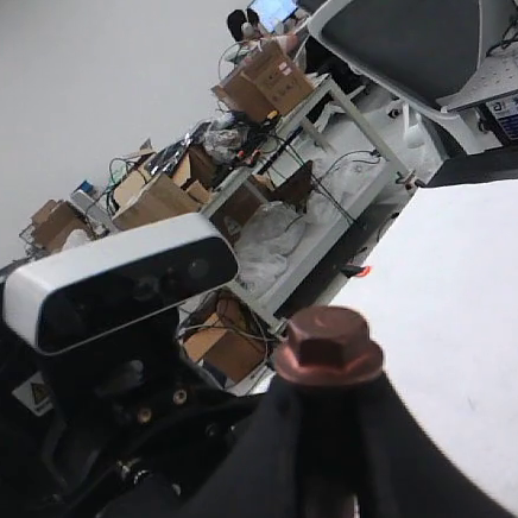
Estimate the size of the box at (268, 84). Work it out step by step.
Physical span ~ 26.7 cm
Edge pixels: (241, 110), (292, 62)
Span in the image = sqrt((292 - 241)**2 + (110 - 62)**2) = 70 px
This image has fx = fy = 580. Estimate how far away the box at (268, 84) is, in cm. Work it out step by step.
Distance = focal length * physical span / span in the image = 580 * 26.7 / 70 = 221.2 cm
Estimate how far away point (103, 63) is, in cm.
330.9
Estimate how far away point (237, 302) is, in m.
2.285
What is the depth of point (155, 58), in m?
3.411
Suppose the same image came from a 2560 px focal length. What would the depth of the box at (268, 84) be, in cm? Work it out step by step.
Distance = focal length * physical span / span in the image = 2560 * 26.7 / 70 = 976.5 cm
